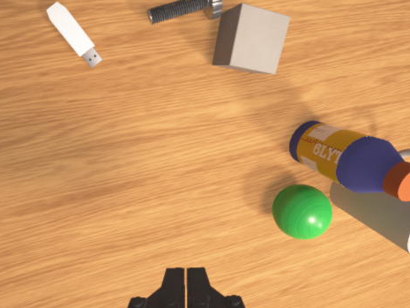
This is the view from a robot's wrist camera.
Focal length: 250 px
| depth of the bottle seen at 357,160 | 22.9 cm |
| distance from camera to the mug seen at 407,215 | 26.6 cm |
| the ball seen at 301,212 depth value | 27.7 cm |
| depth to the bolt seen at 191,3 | 21.2 cm |
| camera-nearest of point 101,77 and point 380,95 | Point 101,77 |
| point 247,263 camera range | 35.7 cm |
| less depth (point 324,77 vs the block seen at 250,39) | The block seen at 250,39 |
